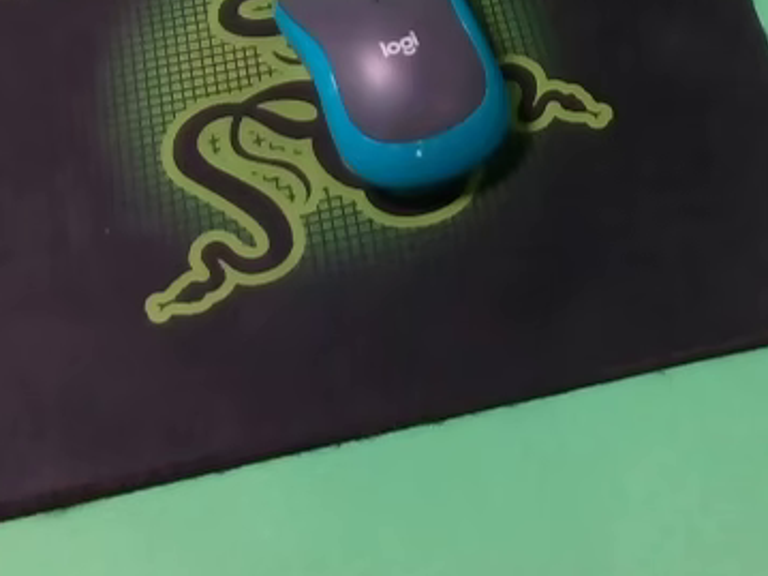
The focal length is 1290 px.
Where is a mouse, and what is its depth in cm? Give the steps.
Pixel: (377, 20)
Edges: (319, 98), (478, 24)
Span in pixels = sqrt((478 - 319)**2 + (98 - 24)**2) = 175 px
Real span ~ 5.1 cm
Distance from the camera = focal length * real span / span in pixels = 1290 * 5.1 / 175 = 37.6 cm
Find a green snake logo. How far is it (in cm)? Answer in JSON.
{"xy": [249, 148], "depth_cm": 39.1}
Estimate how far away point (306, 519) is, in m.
0.335
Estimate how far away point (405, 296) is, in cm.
36.3
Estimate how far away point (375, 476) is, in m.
0.339
